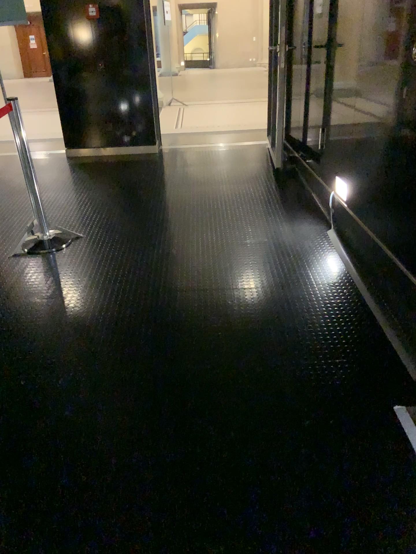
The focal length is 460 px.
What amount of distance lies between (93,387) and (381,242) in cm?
176

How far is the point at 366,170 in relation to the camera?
9.69 ft

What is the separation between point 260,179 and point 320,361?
8.31ft

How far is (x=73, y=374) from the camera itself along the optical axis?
2.15m

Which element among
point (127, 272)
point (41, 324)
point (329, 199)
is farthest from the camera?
point (329, 199)

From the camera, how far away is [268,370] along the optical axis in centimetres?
212

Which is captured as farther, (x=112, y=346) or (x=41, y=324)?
(x=41, y=324)

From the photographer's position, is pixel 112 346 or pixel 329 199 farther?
pixel 329 199

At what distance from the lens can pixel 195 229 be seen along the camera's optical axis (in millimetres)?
3451

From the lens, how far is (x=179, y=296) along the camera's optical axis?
2.69 metres

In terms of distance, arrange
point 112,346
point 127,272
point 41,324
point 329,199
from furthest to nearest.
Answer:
point 329,199 → point 127,272 → point 41,324 → point 112,346

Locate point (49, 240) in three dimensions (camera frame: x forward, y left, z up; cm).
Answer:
(334, 114, 22)

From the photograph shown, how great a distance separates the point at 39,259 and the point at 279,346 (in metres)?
1.80

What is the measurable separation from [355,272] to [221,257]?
859mm

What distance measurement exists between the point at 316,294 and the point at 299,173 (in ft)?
5.92

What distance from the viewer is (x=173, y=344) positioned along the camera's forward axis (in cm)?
232

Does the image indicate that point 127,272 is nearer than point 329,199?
Yes

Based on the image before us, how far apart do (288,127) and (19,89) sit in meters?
2.27

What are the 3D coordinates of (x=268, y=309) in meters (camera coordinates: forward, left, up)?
(2.54, -0.34, -0.21)

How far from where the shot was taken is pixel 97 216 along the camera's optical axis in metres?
3.76

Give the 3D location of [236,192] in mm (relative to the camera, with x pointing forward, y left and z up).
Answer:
(4090, -258, 696)

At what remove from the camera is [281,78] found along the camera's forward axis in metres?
4.07

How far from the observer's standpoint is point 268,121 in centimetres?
435
